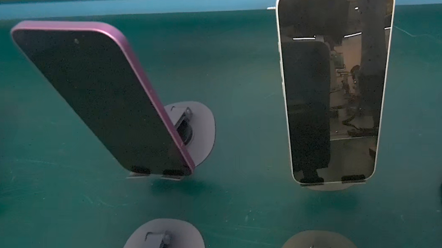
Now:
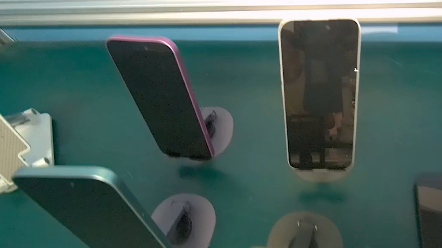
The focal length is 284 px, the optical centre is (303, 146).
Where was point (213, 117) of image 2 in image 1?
[187, 115]
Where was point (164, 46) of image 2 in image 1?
[102, 35]
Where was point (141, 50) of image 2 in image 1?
[70, 43]
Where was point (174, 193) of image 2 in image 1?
[148, 220]
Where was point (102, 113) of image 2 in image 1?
[42, 118]
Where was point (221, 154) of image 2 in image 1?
[203, 163]
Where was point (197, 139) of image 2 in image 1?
[168, 151]
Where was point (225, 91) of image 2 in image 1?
[200, 79]
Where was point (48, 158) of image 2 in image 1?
out of view
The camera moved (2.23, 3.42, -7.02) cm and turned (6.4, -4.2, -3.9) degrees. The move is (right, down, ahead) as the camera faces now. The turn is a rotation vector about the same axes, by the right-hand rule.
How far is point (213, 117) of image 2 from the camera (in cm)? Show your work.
Same point in image 1: (187, 115)
Lens distortion: small
Without the rotation = (187, 115) rotated by (-6.4, 4.2, 3.9) degrees = (213, 140)
Shift in y = 140 − 117 = 23 px
Pixels from centre = 140 − 146 = -6 px
Depth = (focal length × move down − pixels from centre × move ahead) / shift = (284 × 3.42 − (-6) × (-7.02)) / 23 = (971.28 − 42.12) / 23 = 929.16 / 23 = 40.4 cm
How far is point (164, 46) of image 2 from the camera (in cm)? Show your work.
Same point in image 1: (102, 35)
Lens distortion: small, but non-square pixels can throw off triangulation
Depth by eye ≈ 25.2 cm
